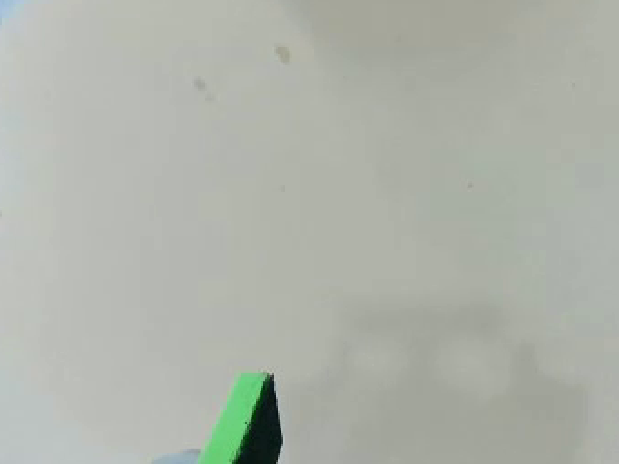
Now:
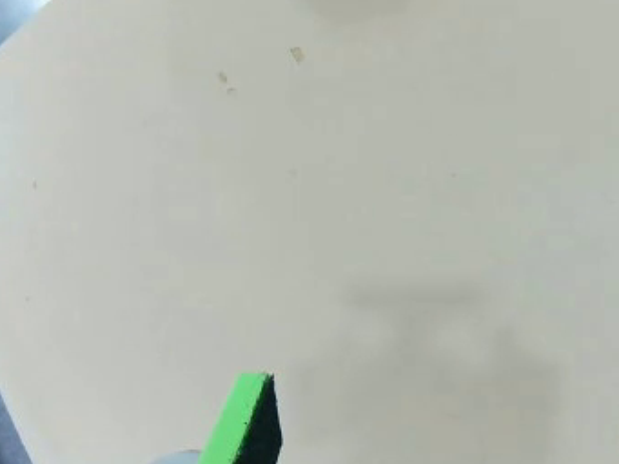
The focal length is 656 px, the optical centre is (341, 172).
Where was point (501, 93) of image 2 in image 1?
[521, 84]
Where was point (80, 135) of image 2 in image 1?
[48, 154]
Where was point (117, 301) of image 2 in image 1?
[91, 339]
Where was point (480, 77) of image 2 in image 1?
[495, 66]
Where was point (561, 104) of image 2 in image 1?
[590, 93]
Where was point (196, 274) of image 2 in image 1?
[178, 307]
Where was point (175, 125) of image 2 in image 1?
[149, 139]
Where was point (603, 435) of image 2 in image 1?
out of view
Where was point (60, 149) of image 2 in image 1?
[27, 171]
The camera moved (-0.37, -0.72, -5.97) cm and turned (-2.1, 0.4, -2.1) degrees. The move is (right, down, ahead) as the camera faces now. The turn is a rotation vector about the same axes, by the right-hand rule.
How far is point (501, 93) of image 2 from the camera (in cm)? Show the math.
Match in image 1: (521, 84)
Lens distortion: small
Corrected for the turn = (521, 84) rotated by (2.1, -0.4, 2.1) degrees = (521, 66)
Shift in y = 66 - 93 = -27 px
Pixels from centre = 66 - 172 = -106 px
Depth = (focal length × move down - pixels from centre × move ahead) / shift = (656 × (-0.72) - (-106) × (-5.97)) / (-27) = (-472.32 - 632.82) / (-27) = -1105.14 / (-27) = 40.9 cm
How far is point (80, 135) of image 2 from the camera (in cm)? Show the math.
Match in image 1: (48, 154)
Lens distortion: too large to triangulate
Estimated depth ≈ 49.6 cm
